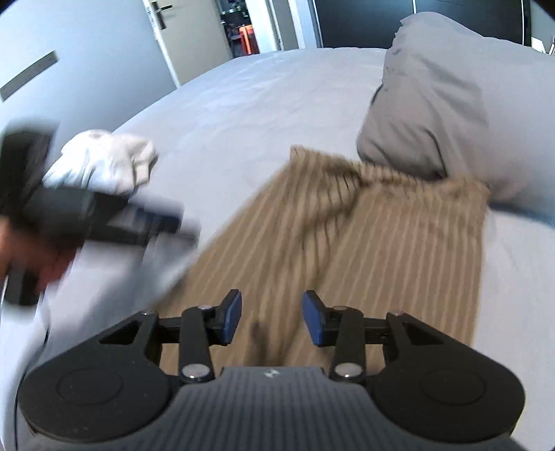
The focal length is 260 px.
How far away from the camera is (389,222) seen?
0.251 meters

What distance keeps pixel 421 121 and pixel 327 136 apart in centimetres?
16.7

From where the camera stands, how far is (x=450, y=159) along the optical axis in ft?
0.868

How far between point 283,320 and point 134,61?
1.941 metres

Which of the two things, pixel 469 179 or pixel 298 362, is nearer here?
pixel 298 362

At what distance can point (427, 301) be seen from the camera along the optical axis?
0.617 feet

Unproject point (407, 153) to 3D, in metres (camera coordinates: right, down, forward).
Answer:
(0.173, -0.106, 0.294)

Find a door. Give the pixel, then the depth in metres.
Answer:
(163, 35), 1.352 metres

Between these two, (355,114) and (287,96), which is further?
(287,96)

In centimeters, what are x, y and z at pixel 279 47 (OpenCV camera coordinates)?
(7.4, -239.2, 268.5)

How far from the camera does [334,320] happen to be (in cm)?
9.4

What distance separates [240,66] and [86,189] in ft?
3.316

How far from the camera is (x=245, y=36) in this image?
2.779m

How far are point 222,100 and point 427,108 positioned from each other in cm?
55.7

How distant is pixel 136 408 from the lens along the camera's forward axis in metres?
0.040

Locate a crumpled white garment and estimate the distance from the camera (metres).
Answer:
(104,160), 0.399 metres

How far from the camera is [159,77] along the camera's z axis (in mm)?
1524

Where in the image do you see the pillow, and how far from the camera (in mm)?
[441, 104], 292 mm

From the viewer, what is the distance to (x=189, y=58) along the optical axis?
1.642 meters

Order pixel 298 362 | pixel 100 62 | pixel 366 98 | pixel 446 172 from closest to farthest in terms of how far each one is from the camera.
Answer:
pixel 298 362, pixel 446 172, pixel 366 98, pixel 100 62
